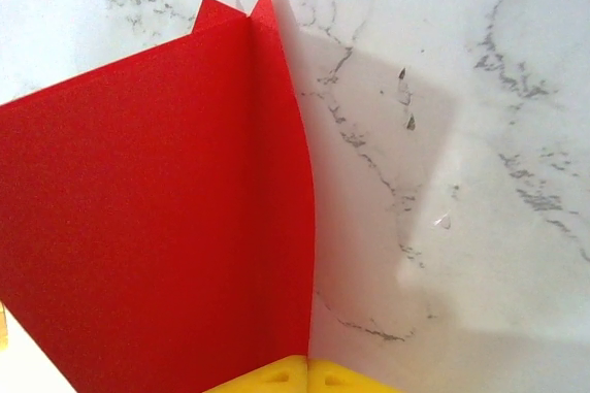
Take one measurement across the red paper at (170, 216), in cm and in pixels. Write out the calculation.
Physical size ≈ 7.0 cm
Opposite edges: (1, 299), (307, 151)
Size in the image = √((307 − 1)² + (299 − 151)²) = 340 px
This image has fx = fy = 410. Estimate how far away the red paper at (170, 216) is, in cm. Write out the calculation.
Distance = focal length × physical size ÷ size in the image = 410 × 7.0 ÷ 340 = 8.4 cm
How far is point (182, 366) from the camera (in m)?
0.099
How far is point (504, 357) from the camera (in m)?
0.079
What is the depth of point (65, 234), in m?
0.078
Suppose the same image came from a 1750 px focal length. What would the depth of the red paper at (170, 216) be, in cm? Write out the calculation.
Distance = focal length × physical size ÷ size in the image = 1750 × 7.0 ÷ 340 = 36.0 cm
